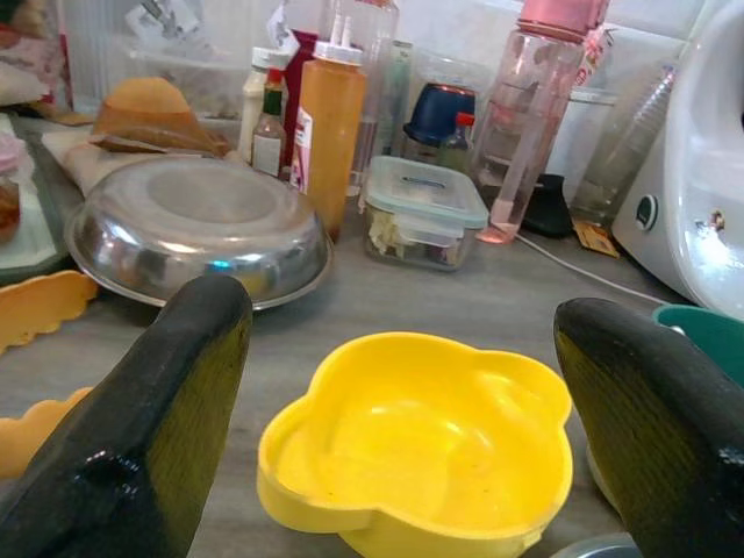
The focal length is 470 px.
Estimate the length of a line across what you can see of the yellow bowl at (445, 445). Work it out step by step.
Physical size ≈ 12.0 cm
Edge pixels: (259, 445), (569, 445)
Size in the image = 569 - 259 = 310 px
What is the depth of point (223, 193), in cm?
33.7
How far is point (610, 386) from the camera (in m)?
0.08
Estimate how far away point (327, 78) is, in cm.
36.2
